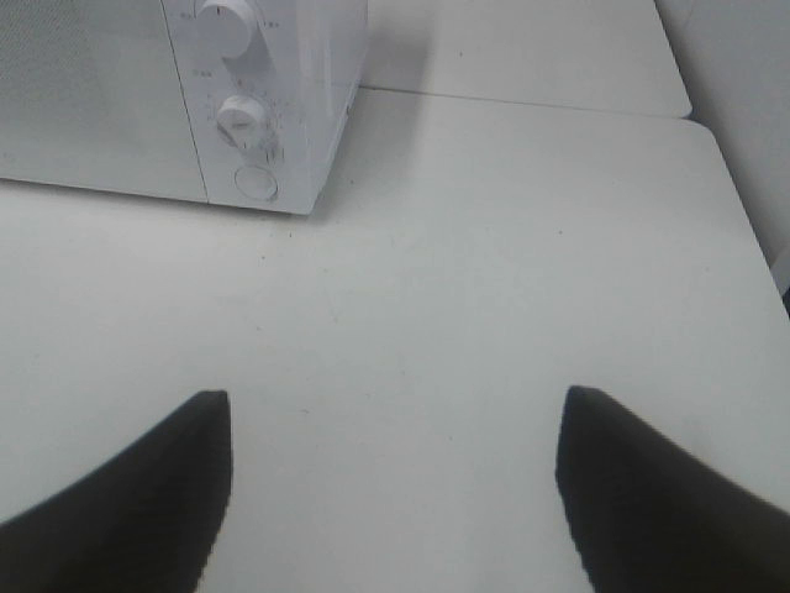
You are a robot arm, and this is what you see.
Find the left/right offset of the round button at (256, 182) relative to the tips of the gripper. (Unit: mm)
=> left 108 mm
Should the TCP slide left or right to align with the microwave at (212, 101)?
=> left
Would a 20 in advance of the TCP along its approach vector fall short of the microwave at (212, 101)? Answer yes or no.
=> no
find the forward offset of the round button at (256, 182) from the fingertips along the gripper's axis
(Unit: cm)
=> 41.4 cm
